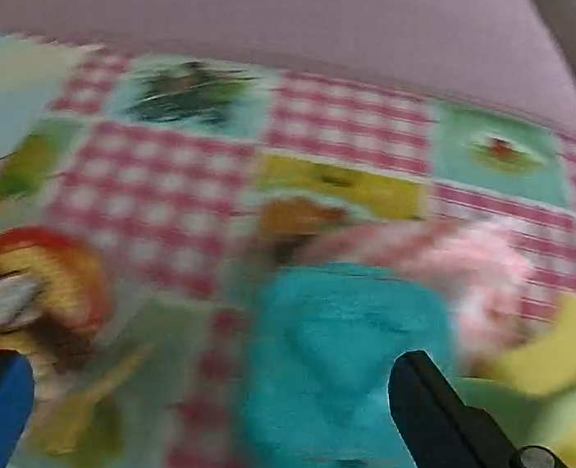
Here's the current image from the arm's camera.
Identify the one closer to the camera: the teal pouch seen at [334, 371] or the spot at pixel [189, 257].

teal pouch seen at [334, 371]

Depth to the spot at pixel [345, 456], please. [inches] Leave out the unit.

6.0

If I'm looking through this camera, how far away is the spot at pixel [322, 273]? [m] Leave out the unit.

0.195

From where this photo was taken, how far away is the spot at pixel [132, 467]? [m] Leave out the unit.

0.219

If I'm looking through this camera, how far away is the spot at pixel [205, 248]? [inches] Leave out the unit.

11.6

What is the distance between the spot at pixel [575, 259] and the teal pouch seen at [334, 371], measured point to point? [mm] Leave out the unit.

245

